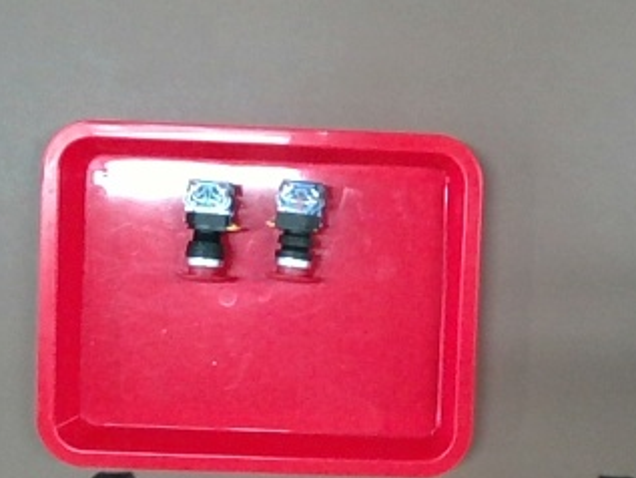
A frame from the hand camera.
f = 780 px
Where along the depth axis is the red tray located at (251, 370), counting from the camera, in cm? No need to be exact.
The red tray located at (251, 370) sits about 62 centimeters away.
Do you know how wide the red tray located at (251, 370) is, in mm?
Approximately 330 millimeters.
